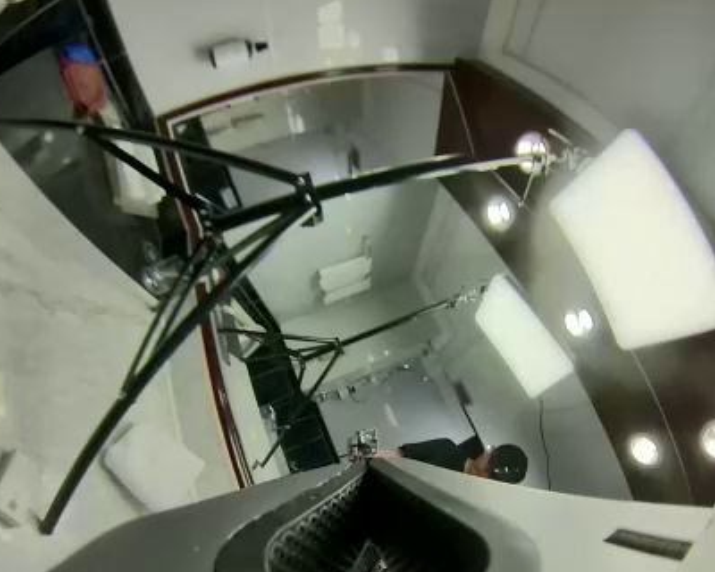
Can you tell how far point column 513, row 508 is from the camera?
Around 53 millimetres
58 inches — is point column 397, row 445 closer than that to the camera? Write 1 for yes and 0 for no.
0
